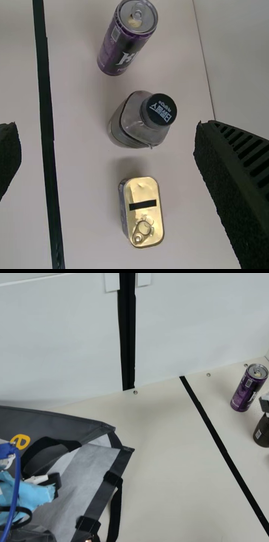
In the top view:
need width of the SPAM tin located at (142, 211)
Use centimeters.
6.0
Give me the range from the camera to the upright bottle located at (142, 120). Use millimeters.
298
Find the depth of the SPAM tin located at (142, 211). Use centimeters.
37.9
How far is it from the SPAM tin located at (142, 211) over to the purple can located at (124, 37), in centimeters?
25.0
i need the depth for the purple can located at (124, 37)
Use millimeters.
328
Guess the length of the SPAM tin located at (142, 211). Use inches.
3.9
